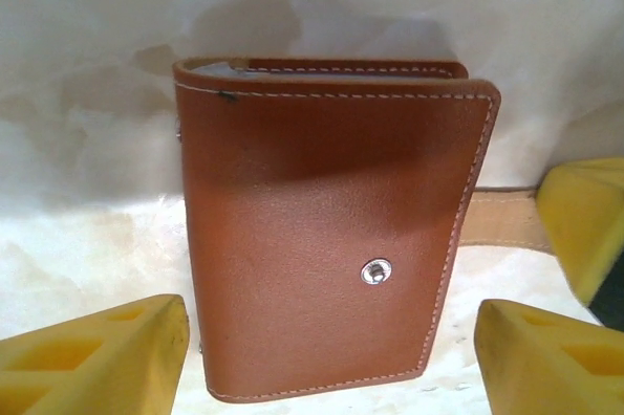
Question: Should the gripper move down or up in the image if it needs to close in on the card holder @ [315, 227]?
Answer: up

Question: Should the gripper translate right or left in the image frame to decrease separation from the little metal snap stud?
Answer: right

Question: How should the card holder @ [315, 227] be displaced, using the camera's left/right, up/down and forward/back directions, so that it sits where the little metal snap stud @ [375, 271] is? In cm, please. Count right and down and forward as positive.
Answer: [1.6, 1.4, 1.0]

